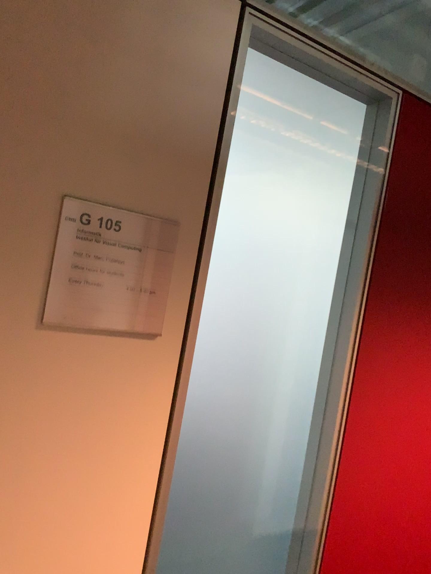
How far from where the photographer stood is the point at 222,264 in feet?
8.15

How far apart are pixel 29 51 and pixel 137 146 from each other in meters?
0.22

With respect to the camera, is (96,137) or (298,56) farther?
(298,56)

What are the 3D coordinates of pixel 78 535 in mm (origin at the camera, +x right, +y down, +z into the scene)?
(-239, 449, 844)

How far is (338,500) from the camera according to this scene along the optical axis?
1196 mm

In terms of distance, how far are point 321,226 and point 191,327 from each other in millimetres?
493

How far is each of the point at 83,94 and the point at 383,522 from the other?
1.28 meters

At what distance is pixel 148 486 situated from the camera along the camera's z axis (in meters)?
0.90

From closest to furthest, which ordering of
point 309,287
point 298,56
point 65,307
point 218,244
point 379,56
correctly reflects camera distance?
point 65,307 < point 298,56 < point 309,287 < point 218,244 < point 379,56

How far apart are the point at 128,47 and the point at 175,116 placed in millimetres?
137

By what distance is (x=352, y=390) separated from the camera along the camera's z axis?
118 cm

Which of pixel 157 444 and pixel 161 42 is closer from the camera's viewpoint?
pixel 161 42

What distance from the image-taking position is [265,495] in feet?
3.82

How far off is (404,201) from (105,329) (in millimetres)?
828

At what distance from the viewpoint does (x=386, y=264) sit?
1.21 meters

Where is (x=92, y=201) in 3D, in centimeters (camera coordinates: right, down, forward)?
(-21, -13, 81)

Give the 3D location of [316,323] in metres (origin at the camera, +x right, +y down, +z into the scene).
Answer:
(0.25, 0.11, 1.20)

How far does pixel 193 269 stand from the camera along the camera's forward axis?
3.02 feet

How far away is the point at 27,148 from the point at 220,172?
1.16 ft

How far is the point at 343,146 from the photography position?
1234 mm

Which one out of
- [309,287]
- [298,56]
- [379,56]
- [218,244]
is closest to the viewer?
[298,56]

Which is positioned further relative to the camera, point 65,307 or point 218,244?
point 218,244

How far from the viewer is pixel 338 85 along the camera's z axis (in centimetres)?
115
